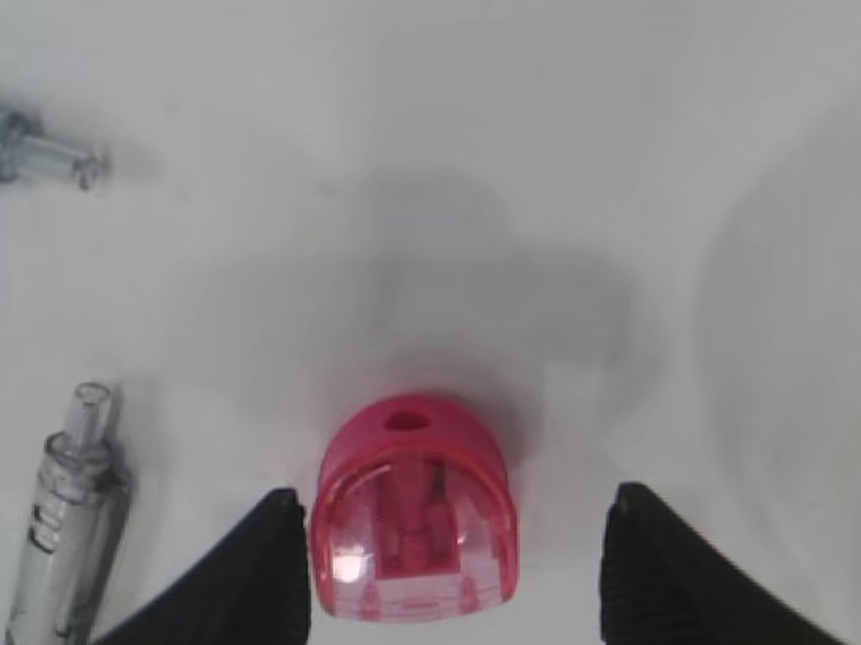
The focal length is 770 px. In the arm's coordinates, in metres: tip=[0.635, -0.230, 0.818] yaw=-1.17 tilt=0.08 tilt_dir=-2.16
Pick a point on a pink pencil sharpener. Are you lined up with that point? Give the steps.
Pink pencil sharpener: pixel (414, 509)
Going straight down, the gripper lands at: (449, 471)
Error right in the image ≈ -0.007 m
Error up in the image ≈ -0.008 m
Image right, in the arm's axes = (cos(yaw), sin(yaw)) = (cos(-1.17), sin(-1.17)) = (0.390, -0.921)
Image up, in the arm's axes = (-sin(yaw), cos(yaw)) = (0.921, 0.390)
Move = error right × image right + error up × image up = -0.007 × (0.390, -0.921) + (-0.008) × (0.921, 0.390) = (-0.010, 0.003) m
Goal = tip + move = (0.635, -0.230) + (-0.010, 0.003) = (0.625, -0.227) m
Length of the move = √((-0.010)² + 0.003²) = 0.010 m
Lined up (within 0.02 m)? 0.010 < 0.02, so yes
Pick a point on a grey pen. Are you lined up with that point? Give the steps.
Grey pen: pixel (66, 532)
Going straight down, the gripper lands at: (449, 471)
Error right in the image ≈ -0.068 m
Error up in the image ≈ -0.016 m
Image right, in the arm's axes = (cos(yaw), sin(yaw)) = (cos(-1.17), sin(-1.17)) = (0.390, -0.921)
Image up, in the arm's axes = (-sin(yaw), cos(yaw)) = (0.921, 0.390)
Move = error right × image right + error up × image up = -0.068 × (0.390, -0.921) + (-0.016) × (0.921, 0.390) = (-0.041, 0.056) m
Goal = tip + move = (0.635, -0.230) + (-0.041, 0.056) = (0.594, -0.174) m
Length of the move = √((-0.041)² + 0.056²) = 0.069 m
Lined up (within 0.02 m)? 0.069 ≥ 0.02, so no
